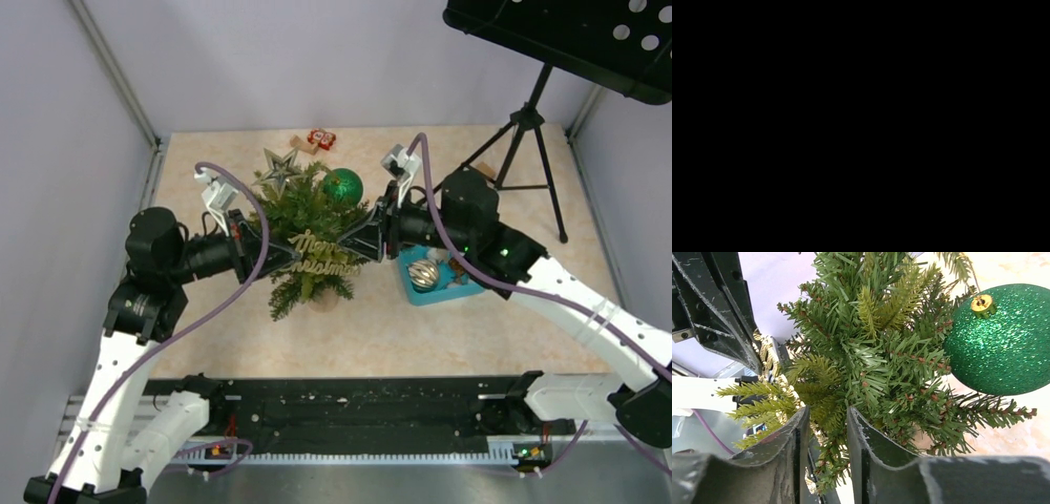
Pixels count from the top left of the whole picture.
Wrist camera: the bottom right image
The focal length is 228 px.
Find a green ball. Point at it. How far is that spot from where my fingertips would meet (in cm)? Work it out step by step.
Where the fingertips would meet: pixel (828, 411), depth ~ 14.9 cm
Green ball: pixel (1002, 341), depth ~ 13.3 cm
Ahead = object depth - fingertip depth = 13.3 - 14.9 = -1.6 cm
Right of the fingertips ~ 10.4 cm
Down from the fingertips ~ -4.3 cm
Distance = sqrt(ahead**2 + right**2 + down**2) = sqrt((-1.6)**2 + 10.4**2 + (-4.3)**2) = 11.4 cm
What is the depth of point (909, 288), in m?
0.143
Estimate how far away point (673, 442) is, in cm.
72.2
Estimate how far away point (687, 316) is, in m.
0.205
